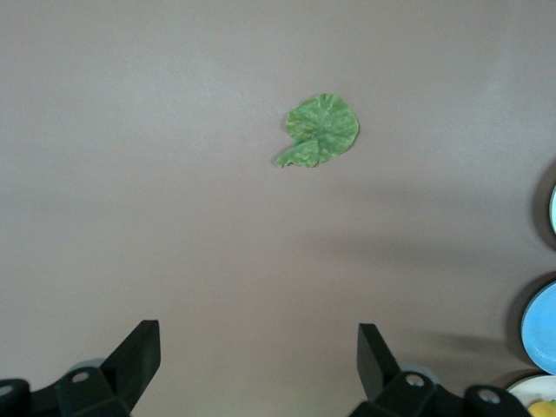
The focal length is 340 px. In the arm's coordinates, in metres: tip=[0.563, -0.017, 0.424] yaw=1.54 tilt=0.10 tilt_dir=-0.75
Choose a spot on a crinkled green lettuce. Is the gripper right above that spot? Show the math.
Crinkled green lettuce: at (323, 126)
Where the gripper would land: (291, 207)
Gap right in the picture ~ 0.056 m
Gap up in the picture ~ 0.136 m
Picture right, in the arm's axes = (cos(yaw), sin(yaw)) = (cos(1.54), sin(1.54)) = (0.031, 1.000)
Picture up, in the arm's axes = (-sin(yaw), cos(yaw)) = (-1.000, 0.031)
Move = gap right * picture right + gap up * picture up = 0.056 * (0.031, 1.000) + 0.136 * (-1.000, 0.031) = (-0.134, 0.060) m
Target = tip + move = (0.563, -0.017) + (-0.134, 0.060) = (0.429, 0.043) m
Distance to move = sqrt((-0.134)**2 + 0.060**2) = 0.147 m
Lined up (within 0.02 m)? 0.147 >= 0.02, so no
